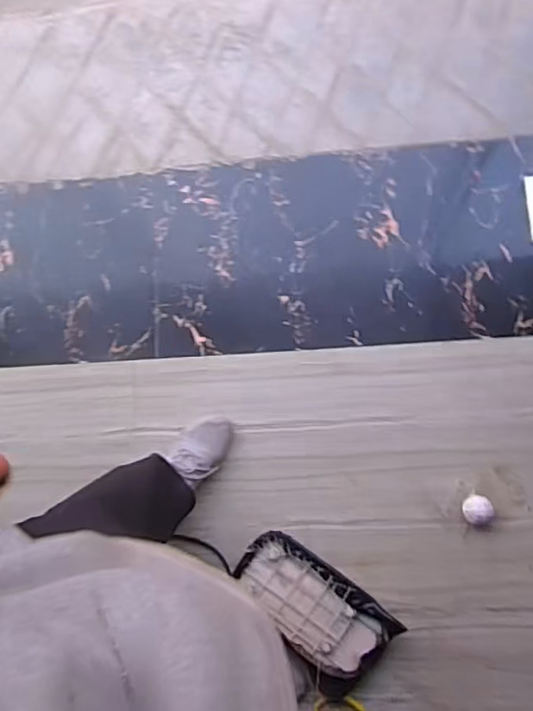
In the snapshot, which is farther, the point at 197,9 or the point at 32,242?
the point at 197,9

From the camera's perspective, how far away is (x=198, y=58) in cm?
140.4

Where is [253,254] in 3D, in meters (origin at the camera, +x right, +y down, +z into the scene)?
(-0.025, -0.203, 1.241)

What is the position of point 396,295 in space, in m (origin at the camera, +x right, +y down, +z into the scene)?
(0.257, -0.118, 1.215)

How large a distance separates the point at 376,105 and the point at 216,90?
1.163ft

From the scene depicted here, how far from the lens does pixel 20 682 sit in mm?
171

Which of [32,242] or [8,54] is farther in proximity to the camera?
[8,54]

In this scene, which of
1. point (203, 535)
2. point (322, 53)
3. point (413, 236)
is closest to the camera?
point (203, 535)

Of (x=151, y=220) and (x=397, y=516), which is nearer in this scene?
(x=397, y=516)

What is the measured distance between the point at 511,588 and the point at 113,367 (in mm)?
861

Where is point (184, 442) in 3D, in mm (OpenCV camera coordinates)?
(-157, 166, 1173)

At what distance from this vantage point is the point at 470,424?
3.794 feet

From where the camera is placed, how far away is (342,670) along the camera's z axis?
108.1cm

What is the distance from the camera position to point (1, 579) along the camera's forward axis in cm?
33.2

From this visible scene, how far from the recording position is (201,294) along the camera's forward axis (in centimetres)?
124.4

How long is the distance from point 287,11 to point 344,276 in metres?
0.667

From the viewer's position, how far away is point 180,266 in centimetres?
125.2

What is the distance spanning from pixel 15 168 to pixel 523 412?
45.67 inches

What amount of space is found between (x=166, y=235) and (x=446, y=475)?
2.387 feet

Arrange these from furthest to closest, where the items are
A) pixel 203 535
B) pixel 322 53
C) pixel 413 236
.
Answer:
pixel 322 53, pixel 413 236, pixel 203 535

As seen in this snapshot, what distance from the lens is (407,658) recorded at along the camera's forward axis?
111.3 cm

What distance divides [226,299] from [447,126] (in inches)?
22.86

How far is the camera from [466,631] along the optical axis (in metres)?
1.117
